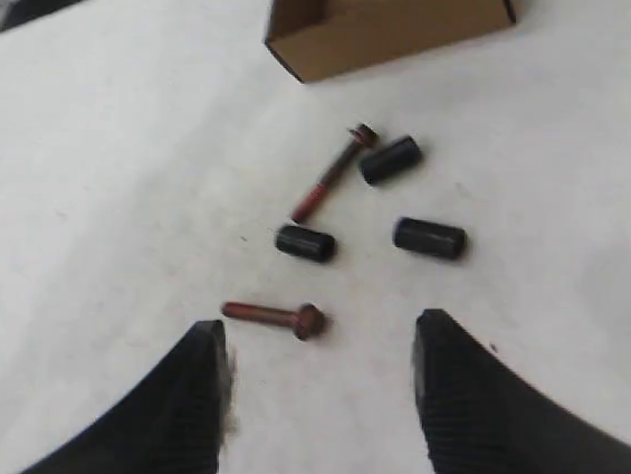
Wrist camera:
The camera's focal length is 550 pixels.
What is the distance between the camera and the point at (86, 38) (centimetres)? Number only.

49.0

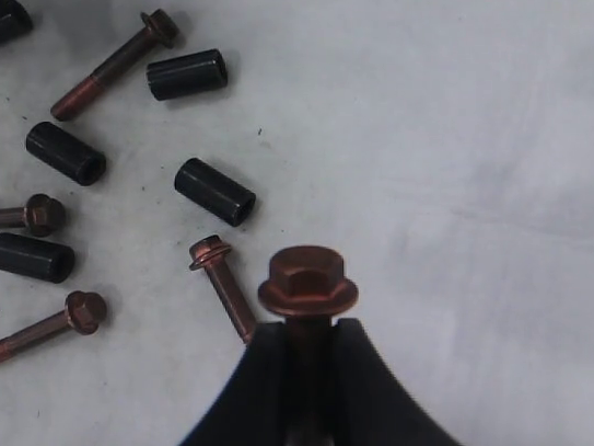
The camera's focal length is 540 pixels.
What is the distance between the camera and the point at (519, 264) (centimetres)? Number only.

22.3

